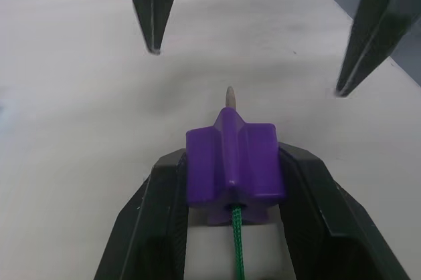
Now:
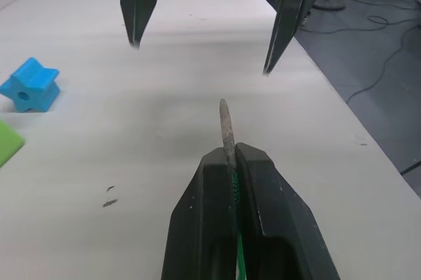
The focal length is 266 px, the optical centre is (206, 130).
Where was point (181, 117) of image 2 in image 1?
[173, 140]
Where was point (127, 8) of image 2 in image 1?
moved
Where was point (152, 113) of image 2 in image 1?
[130, 136]
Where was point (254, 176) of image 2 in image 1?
on the gripper
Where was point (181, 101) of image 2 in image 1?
[171, 110]
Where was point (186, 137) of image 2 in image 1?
hidden
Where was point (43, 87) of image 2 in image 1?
out of view
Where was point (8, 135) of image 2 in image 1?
out of view
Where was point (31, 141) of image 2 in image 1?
out of view
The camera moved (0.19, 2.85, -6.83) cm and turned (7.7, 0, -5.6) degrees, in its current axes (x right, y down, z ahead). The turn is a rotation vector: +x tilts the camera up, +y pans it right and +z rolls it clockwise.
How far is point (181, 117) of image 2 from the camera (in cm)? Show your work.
Match in image 1: (173, 140)
Lens distortion: small
With the camera's turn undone = (173, 140) rotated by (-7.7, 0, 5.6) degrees = (170, 173)
Shift in y = 173 - 117 = 56 px
Pixels from centre = 173 - 130 = 43 px
Depth = (focal length * move down - pixels from centre * move ahead) / shift = (266 * 2.85 - 43 * (-6.83)) / 56 = (758.1 - (-293.69)) / 56 = 1051.79 / 56 = 18.8 cm
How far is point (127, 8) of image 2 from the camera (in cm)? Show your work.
Match in image 1: it moved, so can't triangulate
Depth by eye ≈ 12.6 cm
